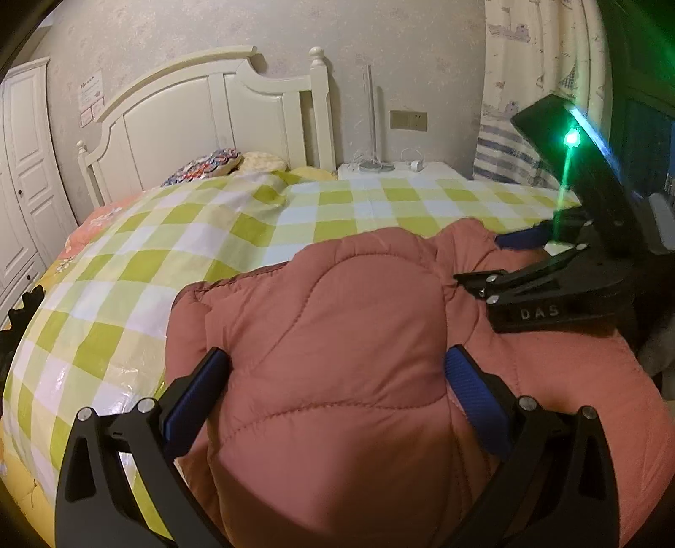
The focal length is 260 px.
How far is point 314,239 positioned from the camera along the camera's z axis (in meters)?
0.338

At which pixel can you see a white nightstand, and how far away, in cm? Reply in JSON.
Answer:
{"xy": [400, 170], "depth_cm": 100.3}

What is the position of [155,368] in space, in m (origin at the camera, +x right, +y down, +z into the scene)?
(-0.150, 0.074, 0.169)

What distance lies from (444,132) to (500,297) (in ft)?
3.997

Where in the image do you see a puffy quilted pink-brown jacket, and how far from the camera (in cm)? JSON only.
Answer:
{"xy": [337, 337], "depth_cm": 10.6}

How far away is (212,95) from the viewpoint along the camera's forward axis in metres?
0.848

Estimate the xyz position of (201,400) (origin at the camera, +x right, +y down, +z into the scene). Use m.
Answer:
(-0.051, 0.047, 0.082)

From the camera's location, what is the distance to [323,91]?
86.8 centimetres

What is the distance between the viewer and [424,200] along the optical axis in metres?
0.413

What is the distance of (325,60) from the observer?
0.815 m

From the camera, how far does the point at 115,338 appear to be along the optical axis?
0.175m

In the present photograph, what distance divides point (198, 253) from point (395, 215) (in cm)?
27.6

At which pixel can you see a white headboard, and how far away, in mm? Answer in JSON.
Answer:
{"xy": [211, 110], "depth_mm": 893}

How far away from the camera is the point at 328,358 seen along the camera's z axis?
101 millimetres

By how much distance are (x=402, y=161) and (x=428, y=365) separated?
1191 mm

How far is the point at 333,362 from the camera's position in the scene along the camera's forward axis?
0.100m

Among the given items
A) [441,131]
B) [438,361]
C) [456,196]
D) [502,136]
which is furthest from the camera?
[441,131]

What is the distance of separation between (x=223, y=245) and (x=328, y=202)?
0.643 ft

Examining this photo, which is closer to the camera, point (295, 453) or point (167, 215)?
point (295, 453)

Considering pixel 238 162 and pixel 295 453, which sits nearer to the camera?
pixel 295 453
